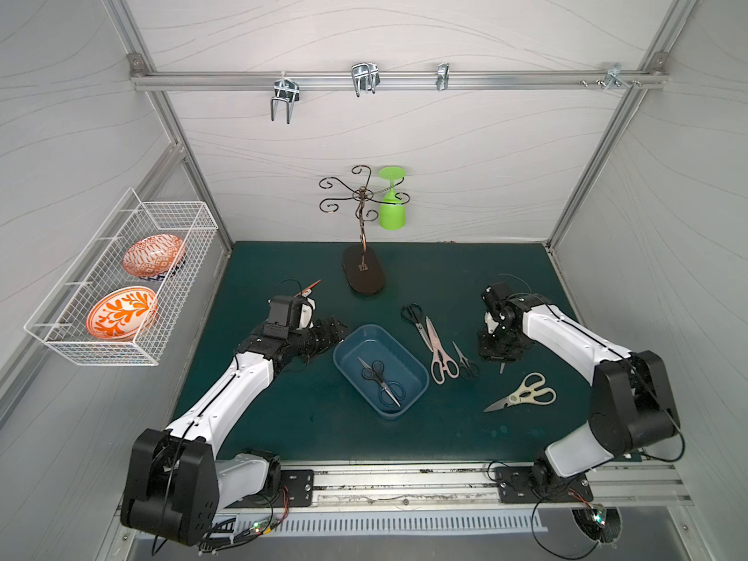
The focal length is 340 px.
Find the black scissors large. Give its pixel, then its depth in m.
(384, 388), 0.883 m
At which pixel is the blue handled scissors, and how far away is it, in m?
(391, 394), 0.871 m
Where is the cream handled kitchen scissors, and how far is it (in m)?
(498, 405), 0.881 m
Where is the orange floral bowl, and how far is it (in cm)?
(120, 313), 64.5 cm
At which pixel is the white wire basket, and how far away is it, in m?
(124, 301), 0.649 m
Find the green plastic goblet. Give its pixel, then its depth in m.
(391, 210), 1.007 m
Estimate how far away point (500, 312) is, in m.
0.685
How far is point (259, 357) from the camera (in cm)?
57.7
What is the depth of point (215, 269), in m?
1.196
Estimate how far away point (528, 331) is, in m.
0.636
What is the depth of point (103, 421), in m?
0.694
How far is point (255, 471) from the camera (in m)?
0.611
